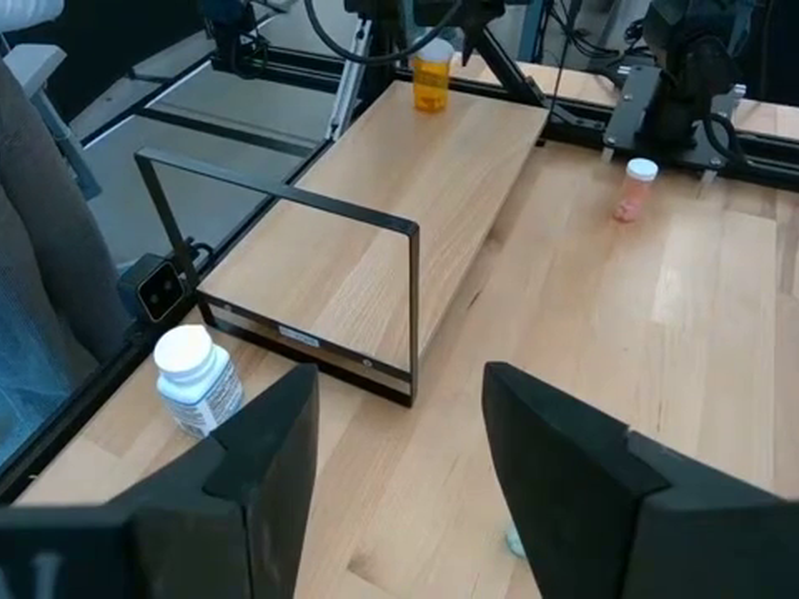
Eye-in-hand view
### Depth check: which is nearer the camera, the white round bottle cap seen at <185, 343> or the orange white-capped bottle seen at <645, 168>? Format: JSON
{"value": "white round bottle cap"}

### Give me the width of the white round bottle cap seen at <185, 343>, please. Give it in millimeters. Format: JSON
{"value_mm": 38}

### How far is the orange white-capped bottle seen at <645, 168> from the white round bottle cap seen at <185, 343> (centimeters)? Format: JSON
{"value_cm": 44.5}

